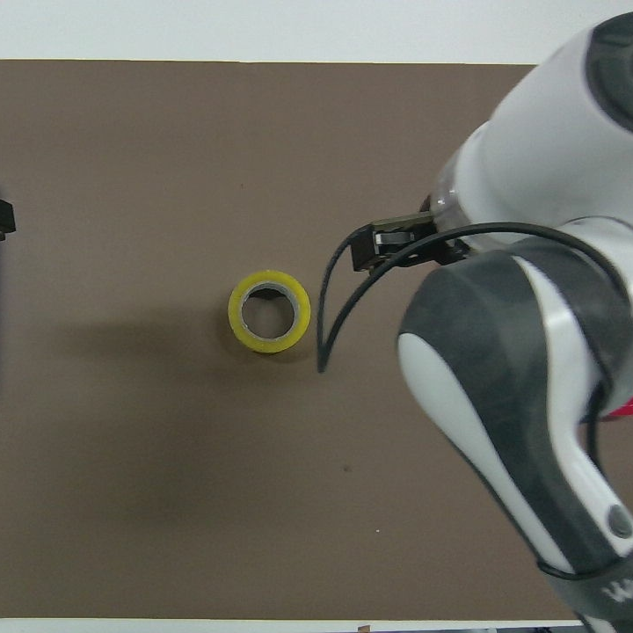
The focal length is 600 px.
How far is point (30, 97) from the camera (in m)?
0.892
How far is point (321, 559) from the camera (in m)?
0.818
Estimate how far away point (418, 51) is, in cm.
90.6
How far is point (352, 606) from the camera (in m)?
0.815
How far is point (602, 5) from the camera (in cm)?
91.5
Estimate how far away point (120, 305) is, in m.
0.860
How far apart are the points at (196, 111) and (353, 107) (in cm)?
23.3
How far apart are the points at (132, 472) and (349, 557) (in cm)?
31.8
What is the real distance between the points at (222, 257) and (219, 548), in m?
0.403
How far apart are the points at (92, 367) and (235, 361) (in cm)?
20.1
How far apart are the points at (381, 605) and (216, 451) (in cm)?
30.2
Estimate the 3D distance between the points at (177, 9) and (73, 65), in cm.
18.0
